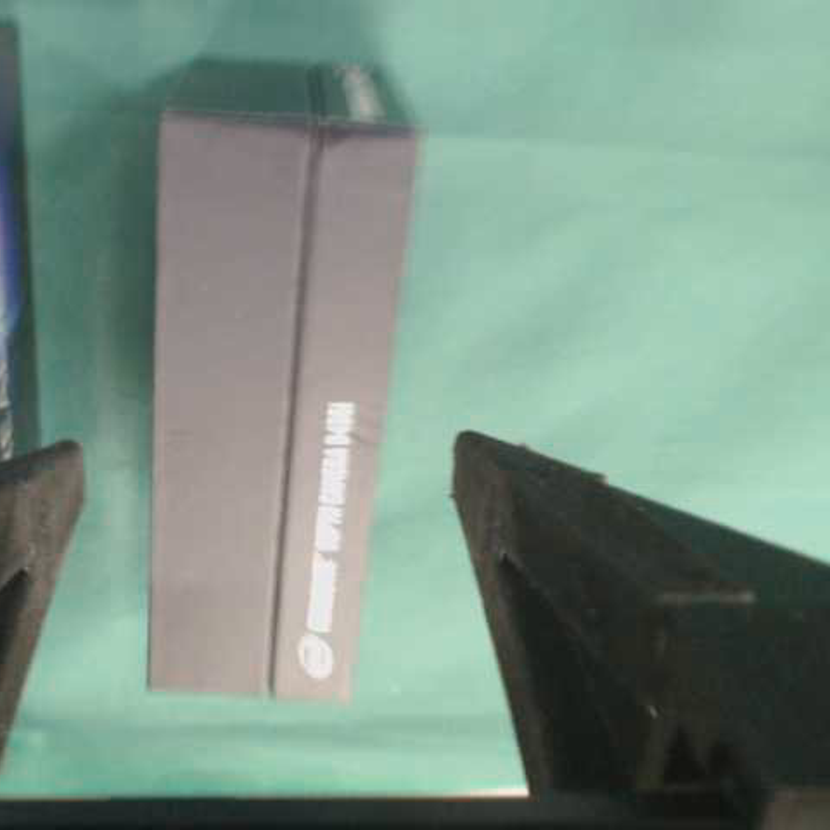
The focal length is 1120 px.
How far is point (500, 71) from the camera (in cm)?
30.2
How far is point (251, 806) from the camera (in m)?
0.072
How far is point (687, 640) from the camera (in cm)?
9.0
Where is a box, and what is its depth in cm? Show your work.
Position in the image: (286, 165)
Edge pixels: (156, 371), (386, 385)
Size in the image = sqrt((386 - 156)**2 + (385 - 371)**2) = 230 px
True size ~ 5.0 cm
Depth = focal length * true size / size in the image = 1120 * 5.0 / 230 = 24.3 cm
